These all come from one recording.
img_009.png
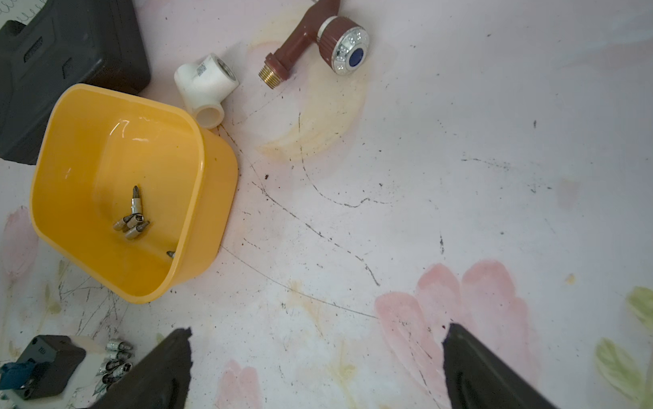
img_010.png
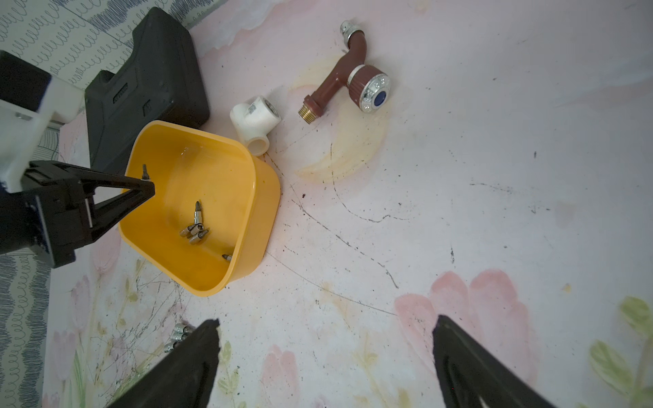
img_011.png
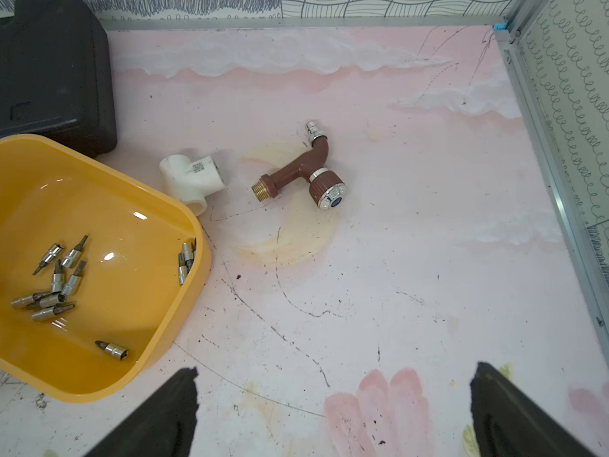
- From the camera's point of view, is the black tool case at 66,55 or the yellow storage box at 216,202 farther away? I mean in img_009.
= black tool case
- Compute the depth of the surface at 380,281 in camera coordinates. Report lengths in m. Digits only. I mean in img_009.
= 0.228
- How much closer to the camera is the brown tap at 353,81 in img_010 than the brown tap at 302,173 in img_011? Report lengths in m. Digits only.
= 0.106
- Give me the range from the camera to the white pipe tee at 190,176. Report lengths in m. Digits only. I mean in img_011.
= 0.322
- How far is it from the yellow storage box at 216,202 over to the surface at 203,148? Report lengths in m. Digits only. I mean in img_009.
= 0.050
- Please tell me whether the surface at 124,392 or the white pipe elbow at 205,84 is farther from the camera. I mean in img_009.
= white pipe elbow at 205,84
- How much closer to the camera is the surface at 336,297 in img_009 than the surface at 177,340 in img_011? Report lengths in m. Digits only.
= 0.075
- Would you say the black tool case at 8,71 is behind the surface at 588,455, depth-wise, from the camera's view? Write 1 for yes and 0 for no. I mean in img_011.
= 1
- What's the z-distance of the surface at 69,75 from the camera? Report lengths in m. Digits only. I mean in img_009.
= 0.288
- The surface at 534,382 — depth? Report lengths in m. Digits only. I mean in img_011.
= 0.289
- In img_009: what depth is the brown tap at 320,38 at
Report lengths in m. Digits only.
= 0.221
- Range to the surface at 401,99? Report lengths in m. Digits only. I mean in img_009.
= 0.228
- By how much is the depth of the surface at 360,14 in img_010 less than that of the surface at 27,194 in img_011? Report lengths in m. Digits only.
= 0.075
